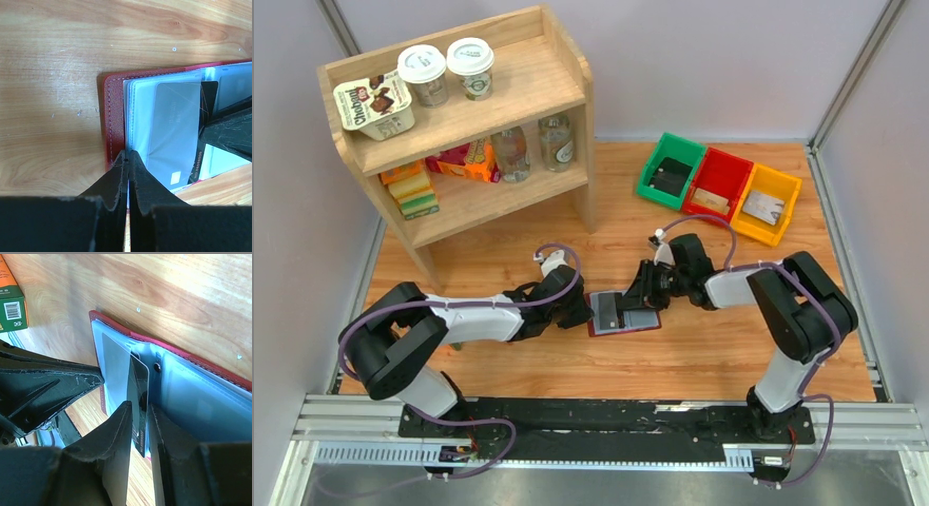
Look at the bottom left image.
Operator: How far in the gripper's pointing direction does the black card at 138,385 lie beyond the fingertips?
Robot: 0.3 inches from the fingertips.
